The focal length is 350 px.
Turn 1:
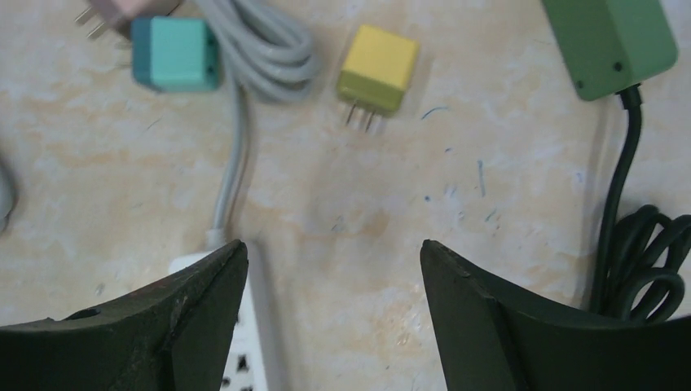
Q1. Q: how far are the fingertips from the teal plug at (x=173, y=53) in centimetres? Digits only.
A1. 16.0

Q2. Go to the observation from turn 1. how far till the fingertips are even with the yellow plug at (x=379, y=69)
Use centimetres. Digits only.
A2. 11.3

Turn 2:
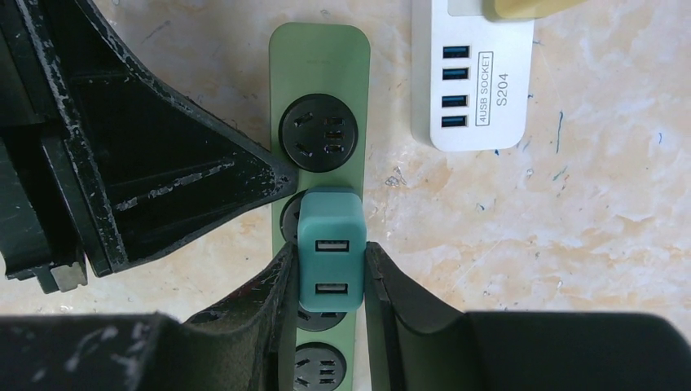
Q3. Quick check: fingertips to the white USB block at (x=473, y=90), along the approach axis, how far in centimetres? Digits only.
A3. 6.4

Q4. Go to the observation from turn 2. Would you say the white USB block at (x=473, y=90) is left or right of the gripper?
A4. right

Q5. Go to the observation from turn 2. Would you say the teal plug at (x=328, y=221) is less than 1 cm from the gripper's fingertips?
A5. no

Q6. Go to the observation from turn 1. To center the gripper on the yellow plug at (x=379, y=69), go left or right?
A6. right

